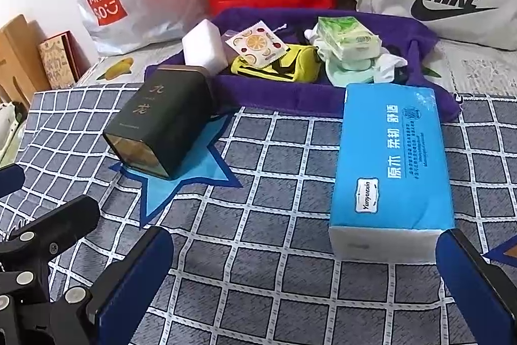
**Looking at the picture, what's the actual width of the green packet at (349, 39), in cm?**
around 6.9 centimetres

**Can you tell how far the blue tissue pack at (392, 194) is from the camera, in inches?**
around 8.0 inches

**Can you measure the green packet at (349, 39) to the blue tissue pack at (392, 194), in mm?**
around 196 millimetres

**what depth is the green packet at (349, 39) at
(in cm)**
around 33.0 centimetres

